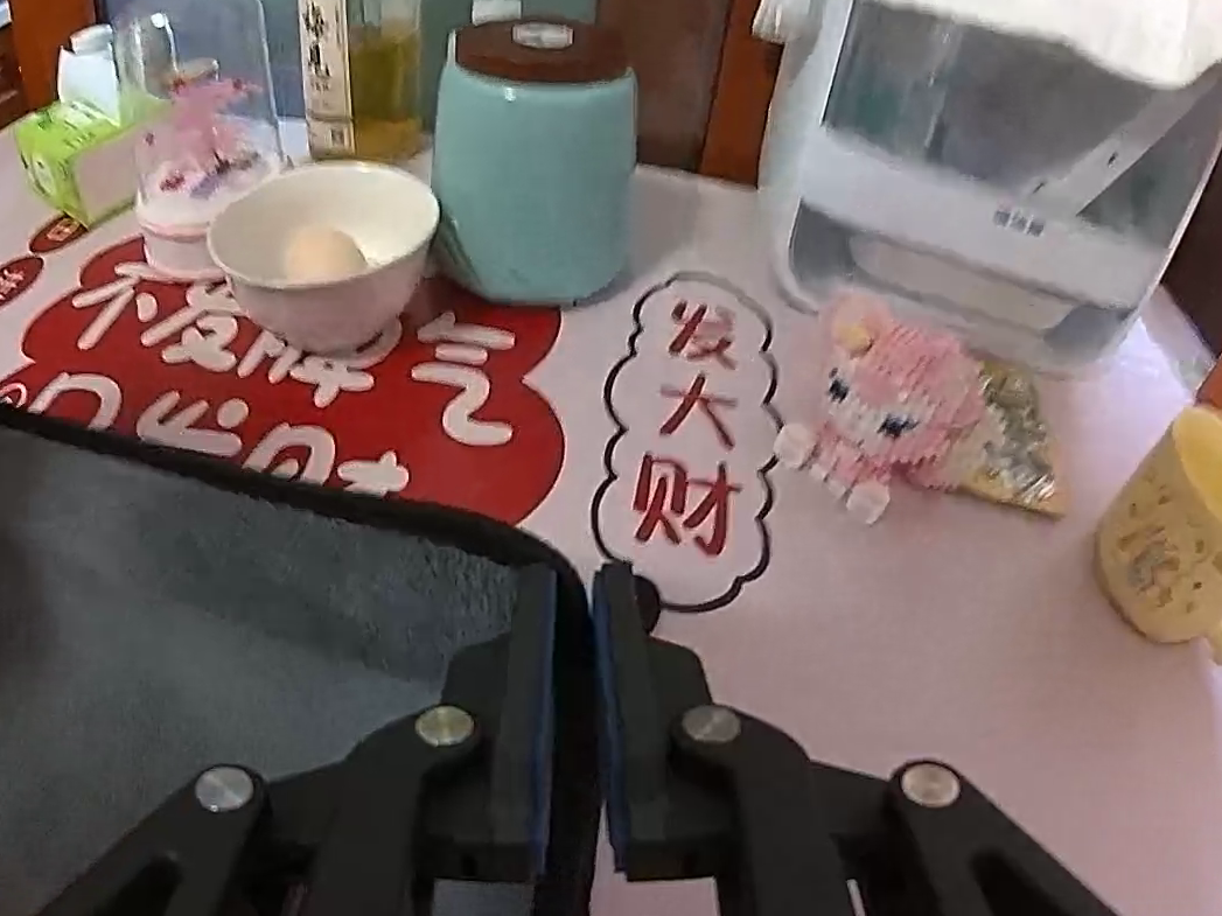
If the yellow mug were pushed to the right in the image, would it end up nearer the photo's centre? Answer: no
If objects in the photo were listed from top to bottom, which of the pink toy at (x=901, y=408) or the teal canister would come earlier? Answer: the teal canister
Panning which way, left or right, would bring the pink toy through the centre of the view before it exits? Answer: right
If a tool sweeps the pink toy leftward in the camera image, does the pink toy get closer to the teal canister? Answer: yes
Cropping slivers off the image's lower edge, which object is lost sooner, the yellow mug or the pink toy? Answer: the yellow mug
If the teal canister tows the yellow mug behind it, which way is the pair heading in the image, left or right? Answer: left
